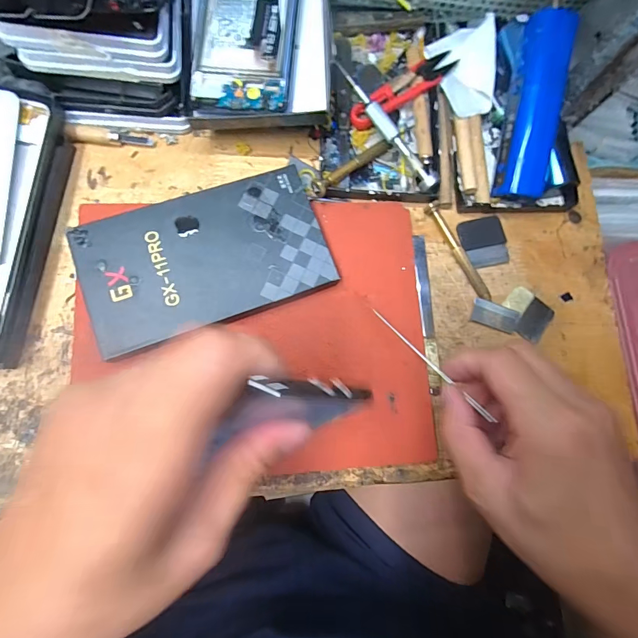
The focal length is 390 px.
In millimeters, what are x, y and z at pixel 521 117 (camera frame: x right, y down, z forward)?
(155, -154, 298)

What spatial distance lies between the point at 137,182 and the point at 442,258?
9.89 inches

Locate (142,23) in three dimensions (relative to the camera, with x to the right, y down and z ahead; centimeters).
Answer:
(-11.0, -18.4, 24.3)

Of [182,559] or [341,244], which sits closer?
[182,559]

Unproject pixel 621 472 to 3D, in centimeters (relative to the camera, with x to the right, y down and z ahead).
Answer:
(14.4, 7.3, 18.6)

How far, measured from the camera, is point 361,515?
0.427 metres

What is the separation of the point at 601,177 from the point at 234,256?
1.415 ft

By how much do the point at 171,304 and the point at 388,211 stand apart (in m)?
0.183

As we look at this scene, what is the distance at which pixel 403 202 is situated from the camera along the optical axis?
32.7cm

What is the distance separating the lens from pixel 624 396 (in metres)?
0.317

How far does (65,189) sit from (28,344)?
0.392ft

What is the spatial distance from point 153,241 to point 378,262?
0.169 metres

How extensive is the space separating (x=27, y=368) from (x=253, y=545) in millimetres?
279

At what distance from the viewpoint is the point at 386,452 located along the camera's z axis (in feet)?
0.942

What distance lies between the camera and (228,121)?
0.919ft

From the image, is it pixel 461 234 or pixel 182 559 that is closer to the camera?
pixel 182 559

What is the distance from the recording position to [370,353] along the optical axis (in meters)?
0.297

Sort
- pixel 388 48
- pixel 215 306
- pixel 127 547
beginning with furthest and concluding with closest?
pixel 388 48 → pixel 215 306 → pixel 127 547

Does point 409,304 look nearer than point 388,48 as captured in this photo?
Yes

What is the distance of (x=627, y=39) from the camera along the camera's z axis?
10.86 inches

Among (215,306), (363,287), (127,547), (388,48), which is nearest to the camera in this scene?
(127,547)

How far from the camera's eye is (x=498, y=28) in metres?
0.339

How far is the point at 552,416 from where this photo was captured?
18.0 centimetres
